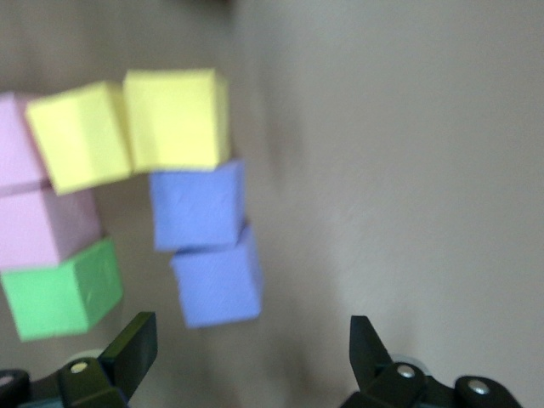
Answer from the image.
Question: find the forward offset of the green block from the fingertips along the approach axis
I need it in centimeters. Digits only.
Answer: 9.2

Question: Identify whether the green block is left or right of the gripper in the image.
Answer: left

